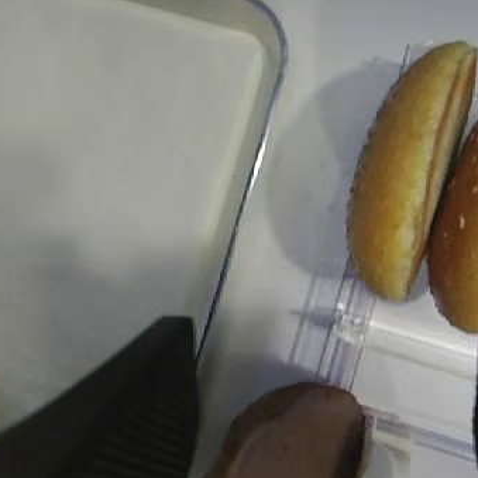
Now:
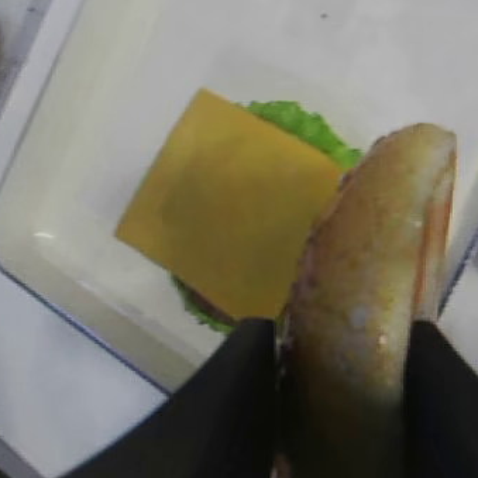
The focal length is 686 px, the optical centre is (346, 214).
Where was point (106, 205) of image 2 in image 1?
out of view
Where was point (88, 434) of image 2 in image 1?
out of view
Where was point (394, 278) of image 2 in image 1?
out of view
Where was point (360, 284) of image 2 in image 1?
out of view
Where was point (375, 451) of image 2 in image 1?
moved
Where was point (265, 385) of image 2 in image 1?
on the gripper
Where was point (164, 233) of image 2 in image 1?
out of view
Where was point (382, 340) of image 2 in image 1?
out of view
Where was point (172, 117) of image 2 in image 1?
out of view
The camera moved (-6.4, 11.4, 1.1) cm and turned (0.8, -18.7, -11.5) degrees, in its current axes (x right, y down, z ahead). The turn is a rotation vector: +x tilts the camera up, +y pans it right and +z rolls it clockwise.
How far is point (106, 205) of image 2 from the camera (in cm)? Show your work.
Match in image 1: out of view, so can't triangulate
Depth by eye ≈ 39.2 cm
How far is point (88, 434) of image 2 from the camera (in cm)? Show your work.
Match in image 1: out of view, so can't triangulate
Depth by eye ≈ 38.1 cm
